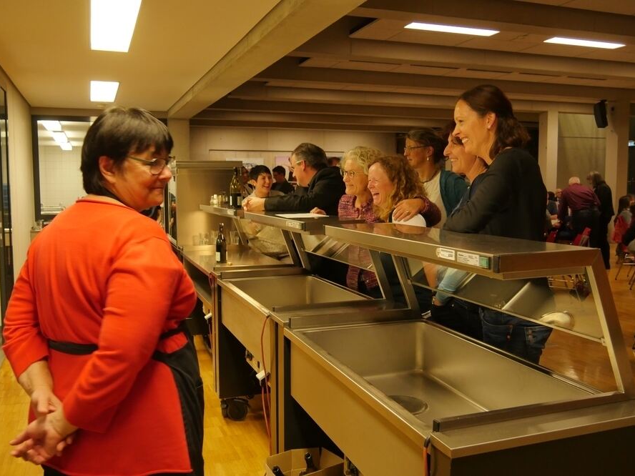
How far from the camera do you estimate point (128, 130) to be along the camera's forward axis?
1.24 meters

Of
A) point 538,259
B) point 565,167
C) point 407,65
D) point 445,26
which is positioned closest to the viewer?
point 538,259

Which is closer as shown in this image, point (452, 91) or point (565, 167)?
point (452, 91)

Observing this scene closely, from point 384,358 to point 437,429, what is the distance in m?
0.93

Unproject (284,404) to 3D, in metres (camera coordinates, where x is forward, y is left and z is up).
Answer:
(2.26, 0.13, -0.67)

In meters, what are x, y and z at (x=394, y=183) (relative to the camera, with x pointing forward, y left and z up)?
(2.53, -0.34, 0.25)

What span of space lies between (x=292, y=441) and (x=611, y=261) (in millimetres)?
9439

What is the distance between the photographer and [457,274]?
5.99 ft

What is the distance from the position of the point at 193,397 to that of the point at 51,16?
325 cm

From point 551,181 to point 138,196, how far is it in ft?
36.9

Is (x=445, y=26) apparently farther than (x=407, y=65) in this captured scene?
No

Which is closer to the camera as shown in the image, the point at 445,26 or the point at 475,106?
the point at 475,106

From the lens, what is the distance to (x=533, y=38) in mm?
5907

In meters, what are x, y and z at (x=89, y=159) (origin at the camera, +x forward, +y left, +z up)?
(1.27, 0.52, 0.18)

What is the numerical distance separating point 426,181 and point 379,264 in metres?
0.73

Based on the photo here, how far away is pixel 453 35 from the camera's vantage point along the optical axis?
5.87m

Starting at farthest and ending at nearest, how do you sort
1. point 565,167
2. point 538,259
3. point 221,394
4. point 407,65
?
point 565,167 → point 407,65 → point 221,394 → point 538,259

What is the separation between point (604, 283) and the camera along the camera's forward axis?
130 cm

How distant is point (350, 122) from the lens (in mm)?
12263

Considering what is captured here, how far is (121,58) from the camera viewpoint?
478 cm

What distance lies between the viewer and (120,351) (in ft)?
3.60

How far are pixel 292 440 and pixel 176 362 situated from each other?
48.6 inches

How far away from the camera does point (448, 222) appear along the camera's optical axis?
1.84 meters
